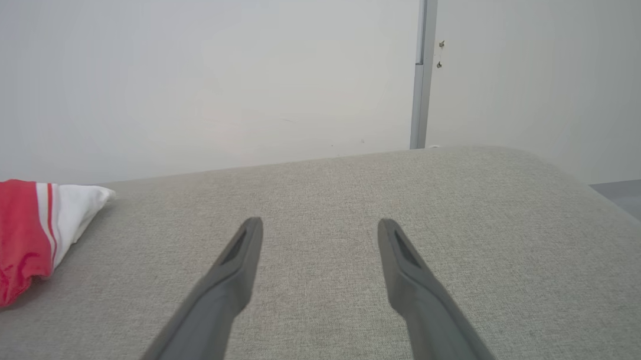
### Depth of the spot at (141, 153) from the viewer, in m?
Roughly 0.570 metres from the viewpoint.

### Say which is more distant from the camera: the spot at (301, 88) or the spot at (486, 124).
The spot at (486, 124) is farther.

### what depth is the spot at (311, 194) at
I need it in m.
That's 0.336 metres.

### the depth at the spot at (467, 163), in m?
0.388 metres or so.

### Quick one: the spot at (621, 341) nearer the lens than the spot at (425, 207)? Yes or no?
yes

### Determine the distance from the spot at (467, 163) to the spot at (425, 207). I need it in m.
They're about 0.132 metres apart.

